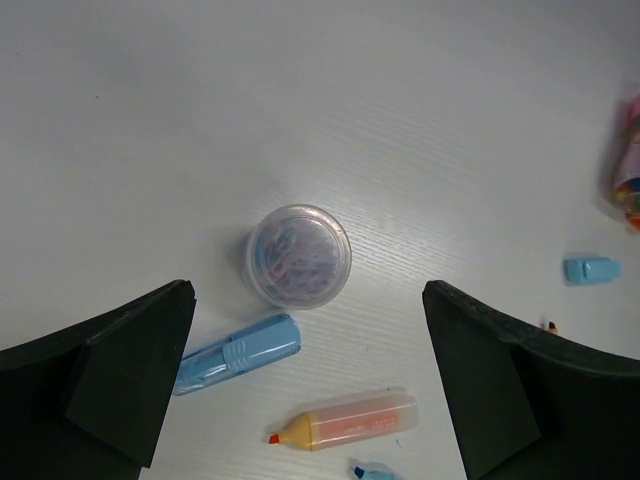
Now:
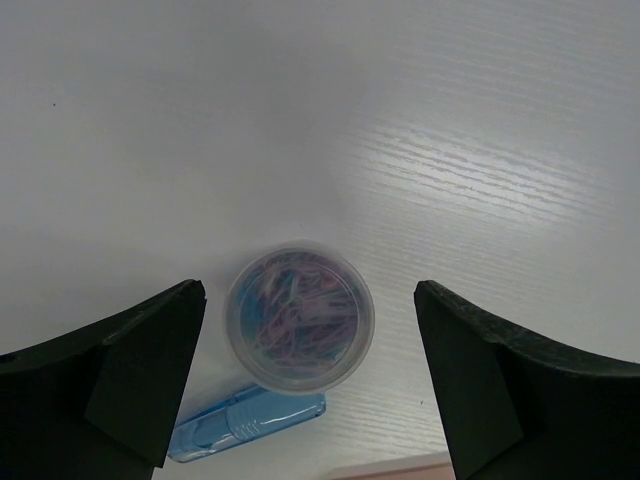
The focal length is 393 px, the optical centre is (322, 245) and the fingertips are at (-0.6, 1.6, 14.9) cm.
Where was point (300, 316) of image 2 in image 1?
[294, 262]
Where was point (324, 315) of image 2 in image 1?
[310, 263]
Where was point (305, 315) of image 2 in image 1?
[298, 262]
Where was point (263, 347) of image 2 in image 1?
[269, 281]
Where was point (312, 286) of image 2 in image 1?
[304, 242]
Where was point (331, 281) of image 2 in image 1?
[317, 239]
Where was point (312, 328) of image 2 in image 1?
[302, 272]
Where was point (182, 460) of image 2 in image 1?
[182, 392]
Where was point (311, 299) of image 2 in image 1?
[302, 251]
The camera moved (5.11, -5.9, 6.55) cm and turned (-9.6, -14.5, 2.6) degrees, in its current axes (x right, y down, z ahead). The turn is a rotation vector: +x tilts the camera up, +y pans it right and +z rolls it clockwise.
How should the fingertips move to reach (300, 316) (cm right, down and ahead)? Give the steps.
Match in image 1: (294, 262)
Lens distortion: small
Corrected for the turn = (294, 262) rotated by (9.6, 14.5, -2.6) degrees = (394, 194)
Parallax in y = 194 - 316 = -122 px
Pixels from centre = 194 - 245 = -51 px
Depth = (focal length * move down - pixels from centre * move ahead) / parallax = (393 * (-5.9) - (-51) * 6.55) / (-122) = (-2318.7 - (-334.05)) / (-122) = -1984.65 / (-122) = 16.3 cm
Right of the camera = (x - centre x) * depth / focal length = (300 - 322) * 16.3 / 393 = -0.9 cm
Down from the camera = (y - centre y) * depth / focal length = (316 - 245) * 16.3 / 393 = 2.9 cm
Offset = (right, down, depth) - fingertips = (-0.9, 2.9, 16.3) - (-0.6, 1.6, 14.9) = (-0.3, 1.3, 1.4) cm
Would closing now pinch that exact spot? no
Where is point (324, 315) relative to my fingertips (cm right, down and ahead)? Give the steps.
Match in image 1: (310, 263)
Lens distortion: small
Corrected for the turn = (310, 263) rotated by (9.6, 14.5, -2.6) degrees = (411, 194)
Parallax in y = 194 - 315 = -121 px
Pixels from centre = 194 - 245 = -51 px
Depth = (focal length * move down - pixels from centre * move ahead) / parallax = (393 * (-5.9) - (-51) * 6.55) / (-121) = (-2318.7 - (-334.05)) / (-121) = -1984.65 / (-121) = 16.4 cm
Right of the camera = (x - centre x) * depth / focal length = (324 - 322) * 16.4 / 393 = 0.1 cm
Down from the camera = (y - centre y) * depth / focal length = (315 - 245) * 16.4 / 393 = 2.9 cm
Offset = (right, down, depth) - fingertips = (0.1, 2.9, 16.4) - (-0.6, 1.6, 14.9) = (0.7, 1.3, 1.5) cm
Would closing now pinch that exact spot? no
